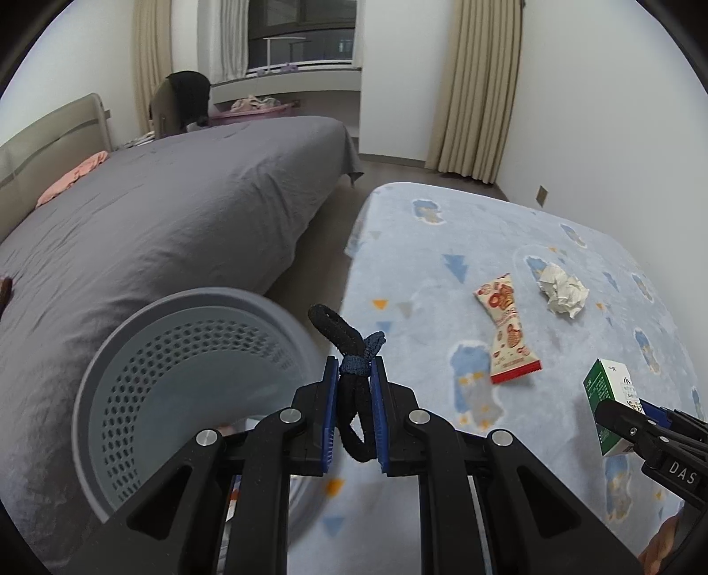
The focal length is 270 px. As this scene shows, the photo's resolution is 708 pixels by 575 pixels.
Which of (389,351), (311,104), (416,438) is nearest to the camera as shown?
(416,438)

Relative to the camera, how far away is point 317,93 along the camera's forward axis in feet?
6.519

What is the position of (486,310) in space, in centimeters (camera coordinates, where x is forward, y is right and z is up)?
(27.0, 14.3, -1.5)

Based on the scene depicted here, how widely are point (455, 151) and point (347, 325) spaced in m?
1.931

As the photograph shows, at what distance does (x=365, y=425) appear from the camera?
103 millimetres

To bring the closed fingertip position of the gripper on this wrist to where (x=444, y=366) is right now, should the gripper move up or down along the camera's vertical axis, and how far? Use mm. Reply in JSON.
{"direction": "down", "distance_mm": 26}

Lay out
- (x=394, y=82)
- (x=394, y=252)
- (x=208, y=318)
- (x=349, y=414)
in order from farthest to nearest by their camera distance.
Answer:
(x=394, y=82)
(x=394, y=252)
(x=208, y=318)
(x=349, y=414)

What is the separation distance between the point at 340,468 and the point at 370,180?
171.4 cm

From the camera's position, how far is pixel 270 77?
1634 millimetres

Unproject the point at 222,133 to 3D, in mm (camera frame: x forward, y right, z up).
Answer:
(845, -526, 645)

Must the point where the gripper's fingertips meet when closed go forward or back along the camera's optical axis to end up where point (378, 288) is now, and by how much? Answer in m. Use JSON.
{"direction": "forward", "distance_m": 0.155}

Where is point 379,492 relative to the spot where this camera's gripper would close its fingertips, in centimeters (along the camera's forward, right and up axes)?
(1.6, 1.7, -9.7)

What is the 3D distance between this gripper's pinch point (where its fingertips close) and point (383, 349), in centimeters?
10.6

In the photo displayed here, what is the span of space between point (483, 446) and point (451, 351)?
17.1cm

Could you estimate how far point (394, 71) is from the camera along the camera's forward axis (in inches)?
53.95

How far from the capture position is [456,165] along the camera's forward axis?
1675mm

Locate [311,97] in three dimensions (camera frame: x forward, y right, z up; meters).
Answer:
(2.025, -0.402, 1.860)

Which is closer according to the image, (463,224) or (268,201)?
(463,224)

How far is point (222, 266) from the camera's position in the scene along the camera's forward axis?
0.443 m

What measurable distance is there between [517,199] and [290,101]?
7.130ft

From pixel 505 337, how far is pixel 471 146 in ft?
5.960

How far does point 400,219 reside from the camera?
1.298 feet

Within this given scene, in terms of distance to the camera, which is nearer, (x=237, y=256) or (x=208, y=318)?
(x=208, y=318)

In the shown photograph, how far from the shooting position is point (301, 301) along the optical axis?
2.873 feet

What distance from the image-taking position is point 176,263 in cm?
34.2

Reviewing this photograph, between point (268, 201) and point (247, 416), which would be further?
point (268, 201)

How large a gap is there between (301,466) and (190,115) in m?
2.143
